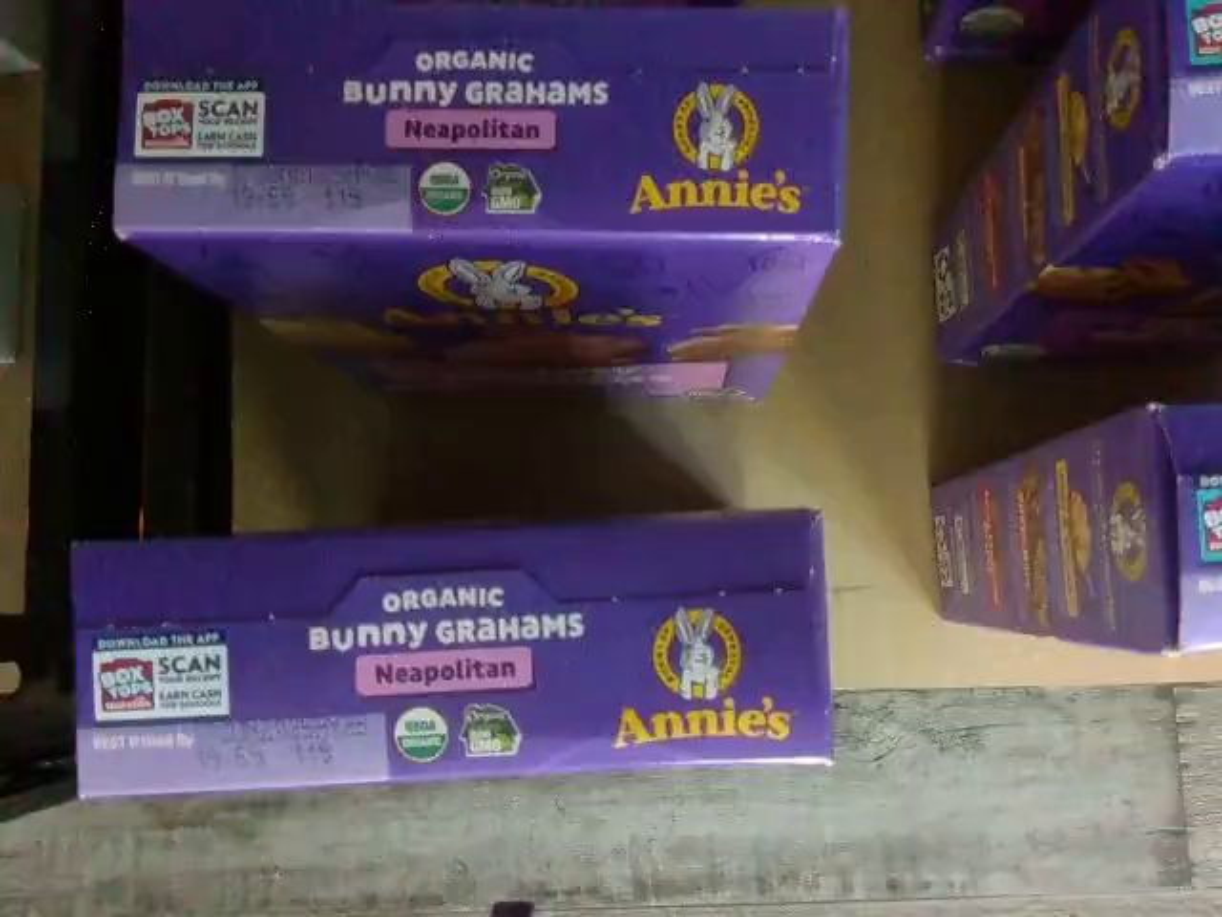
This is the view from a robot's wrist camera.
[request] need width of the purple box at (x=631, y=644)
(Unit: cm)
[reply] 4.4 centimeters
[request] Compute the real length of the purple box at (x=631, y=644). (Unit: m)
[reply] 0.135 meters
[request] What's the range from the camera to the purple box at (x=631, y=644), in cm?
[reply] 20.5 centimeters
